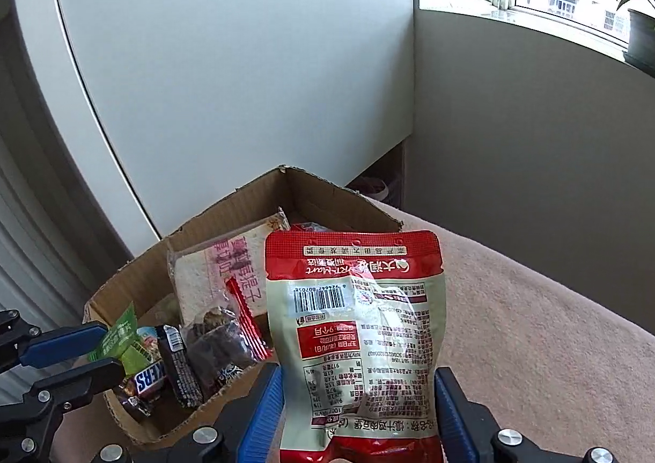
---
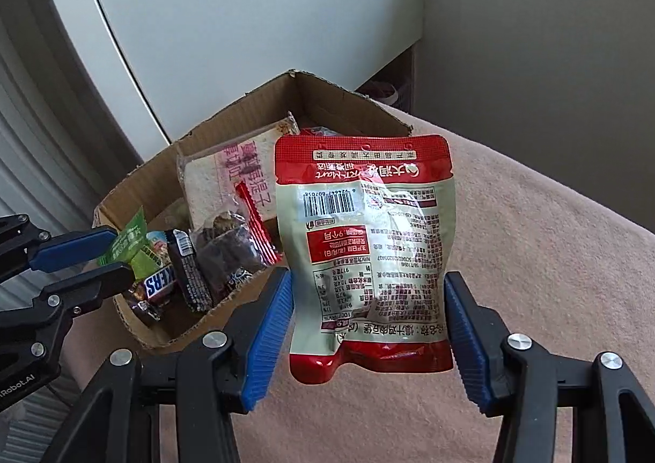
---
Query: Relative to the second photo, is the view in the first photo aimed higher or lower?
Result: higher
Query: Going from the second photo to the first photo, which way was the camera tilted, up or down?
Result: up
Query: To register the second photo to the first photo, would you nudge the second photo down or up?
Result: down
